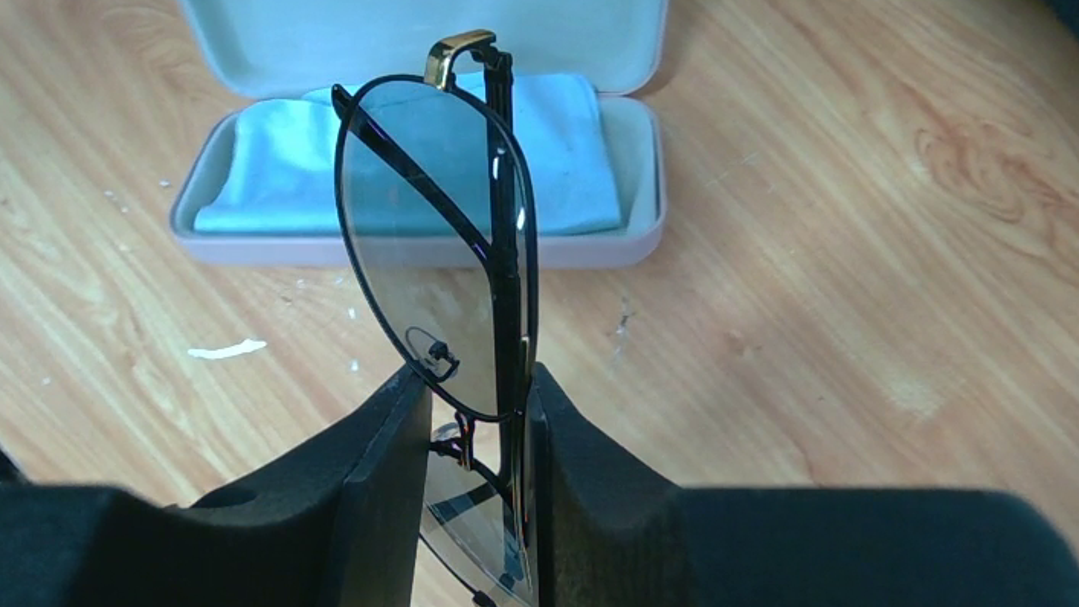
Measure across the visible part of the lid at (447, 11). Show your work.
True size ≈ 16.1 cm
Endpoints: (186, 15), (663, 9)
Apparent size = √((663 − 186)² + (15 − 9)²) = 477 px
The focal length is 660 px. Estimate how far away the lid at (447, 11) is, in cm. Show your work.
Depth = focal length × true size / apparent size = 660 × 16.1 / 477 = 22.3 cm
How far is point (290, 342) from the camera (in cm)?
26.6
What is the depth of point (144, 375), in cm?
27.5
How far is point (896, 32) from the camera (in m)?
0.229
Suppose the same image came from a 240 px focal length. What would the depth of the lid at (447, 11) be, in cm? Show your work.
Depth = focal length × true size / apparent size = 240 × 16.1 / 477 = 8.1 cm
